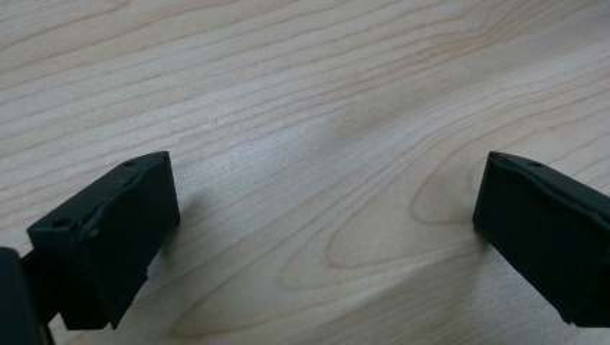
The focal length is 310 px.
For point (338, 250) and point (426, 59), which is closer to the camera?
point (338, 250)

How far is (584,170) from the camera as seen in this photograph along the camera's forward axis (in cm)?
10.9

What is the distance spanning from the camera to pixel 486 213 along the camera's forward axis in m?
0.084

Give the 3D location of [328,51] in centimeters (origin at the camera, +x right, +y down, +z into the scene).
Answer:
(1.0, -5.0, 12.8)

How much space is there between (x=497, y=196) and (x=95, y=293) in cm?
9.3

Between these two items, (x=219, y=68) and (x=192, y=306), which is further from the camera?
(x=219, y=68)

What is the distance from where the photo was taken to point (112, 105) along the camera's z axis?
0.377ft

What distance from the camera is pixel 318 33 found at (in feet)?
0.431

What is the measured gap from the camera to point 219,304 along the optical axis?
9.0 cm

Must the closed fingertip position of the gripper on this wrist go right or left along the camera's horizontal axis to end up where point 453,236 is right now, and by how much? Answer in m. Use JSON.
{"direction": "right", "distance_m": 0.038}

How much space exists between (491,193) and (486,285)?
0.102 feet

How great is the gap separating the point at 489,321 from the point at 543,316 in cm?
1.6

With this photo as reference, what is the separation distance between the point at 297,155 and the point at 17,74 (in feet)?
0.370

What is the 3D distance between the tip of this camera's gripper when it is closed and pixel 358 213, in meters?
0.017

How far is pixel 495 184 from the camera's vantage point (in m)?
0.081

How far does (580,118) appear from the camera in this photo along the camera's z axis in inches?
4.64

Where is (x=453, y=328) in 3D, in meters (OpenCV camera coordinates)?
(0.043, 0.045, 0.089)

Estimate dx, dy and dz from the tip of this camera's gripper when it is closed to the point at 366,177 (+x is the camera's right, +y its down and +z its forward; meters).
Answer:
(0.011, 0.000, -0.005)

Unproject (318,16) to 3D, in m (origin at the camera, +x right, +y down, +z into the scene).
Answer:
(0.006, -0.068, 0.136)

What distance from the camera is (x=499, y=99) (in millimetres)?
120

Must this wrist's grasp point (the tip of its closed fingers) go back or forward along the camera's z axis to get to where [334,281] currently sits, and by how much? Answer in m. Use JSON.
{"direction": "back", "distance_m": 0.019}

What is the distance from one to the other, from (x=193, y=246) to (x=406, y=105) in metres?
0.090

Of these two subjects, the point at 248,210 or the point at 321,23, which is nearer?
the point at 248,210

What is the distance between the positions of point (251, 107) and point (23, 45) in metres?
0.097

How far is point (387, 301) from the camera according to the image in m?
0.091
